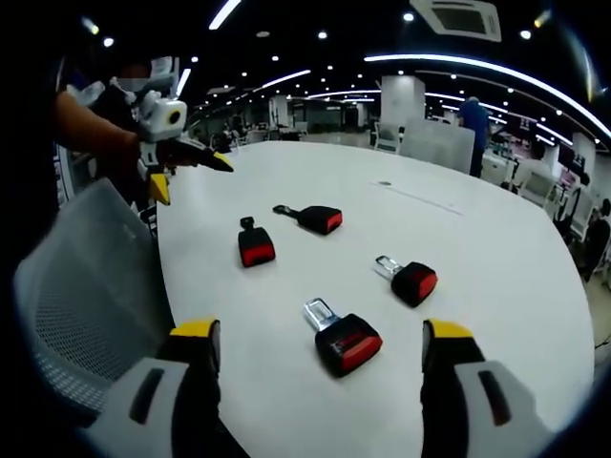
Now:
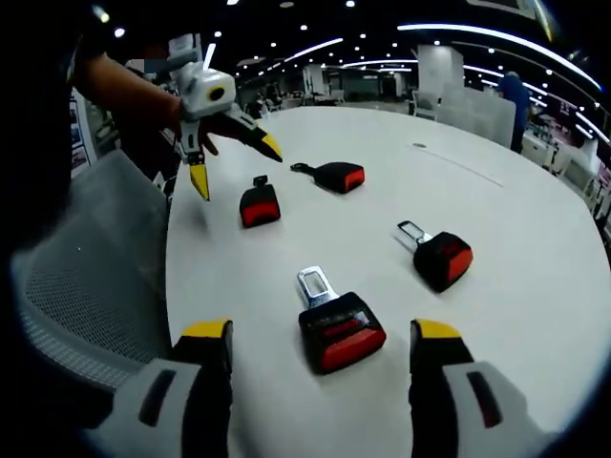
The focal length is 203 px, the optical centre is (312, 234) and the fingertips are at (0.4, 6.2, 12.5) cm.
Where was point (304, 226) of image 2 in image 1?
[297, 265]
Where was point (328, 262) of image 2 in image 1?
[325, 294]
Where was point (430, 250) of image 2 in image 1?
[403, 277]
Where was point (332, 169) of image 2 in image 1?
[314, 213]
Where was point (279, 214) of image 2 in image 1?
[274, 255]
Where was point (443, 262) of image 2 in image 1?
[414, 285]
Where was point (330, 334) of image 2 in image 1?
[342, 344]
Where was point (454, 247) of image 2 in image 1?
[422, 273]
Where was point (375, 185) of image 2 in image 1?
[351, 225]
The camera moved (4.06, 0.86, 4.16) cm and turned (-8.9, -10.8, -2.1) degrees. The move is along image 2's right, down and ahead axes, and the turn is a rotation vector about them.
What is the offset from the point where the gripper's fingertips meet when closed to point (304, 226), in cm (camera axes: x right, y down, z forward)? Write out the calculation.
In image 1: (297, 265)
Lens distortion: small
With the camera's turn undone = (297, 265) rotated by (8.9, 10.8, 2.1) degrees = (335, 233)
Shift in x = 335 - 304 = 31 px
Pixels from centre = 335 - 312 = 23 px
Depth = (focal length × move right - pixels from centre × move ahead) / shift = (203 × 4.06 - 23 × 4.16) / 31 = (824.18 - 95.68) / 31 = 728.5 / 31 = 23.5 cm
Right of the camera = (x - centre x) × depth / focal length = (304 - 312) × 23.5 / 203 = -0.9 cm
Down from the camera = (y - centre y) × depth / focal length = (226 - 234) × 23.5 / 203 = -0.9 cm
From the fingertips = (right, down, depth) - fingertips = (-0.9, -0.9, 23.5) - (0.4, 6.2, 12.5) = (-1.3, -7.1, 11.0) cm
If I closed now, would that point be between the fingertips? no
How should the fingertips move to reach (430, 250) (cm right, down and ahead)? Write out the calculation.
In image 1: (403, 277)
Lens distortion: too large to triangulate
Estimated depth ≈ 15.3 cm
Right of the camera ≈ 10.2 cm
Down from the camera ≈ 1.4 cm
From the fingertips = (right, down, depth) - fingertips = (10.2, 1.4, 15.3) - (0.4, 6.2, 12.5) = (9.8, -4.8, 2.8) cm
If I closed now, would that point be between the fingertips? no
